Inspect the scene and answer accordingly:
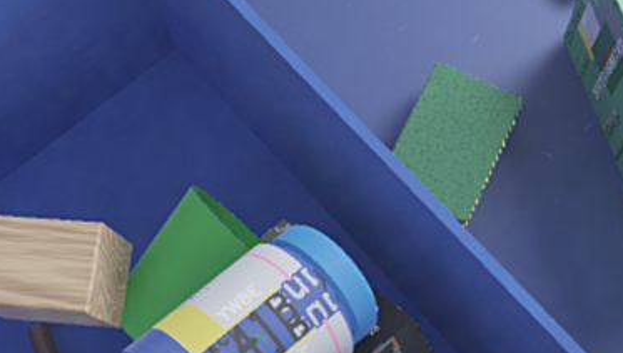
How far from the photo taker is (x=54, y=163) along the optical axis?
626 mm

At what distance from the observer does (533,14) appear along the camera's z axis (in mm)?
654

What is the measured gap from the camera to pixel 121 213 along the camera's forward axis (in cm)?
61.2

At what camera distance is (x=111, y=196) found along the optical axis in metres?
0.616

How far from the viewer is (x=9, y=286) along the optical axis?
46.9 centimetres

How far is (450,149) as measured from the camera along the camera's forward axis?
591mm
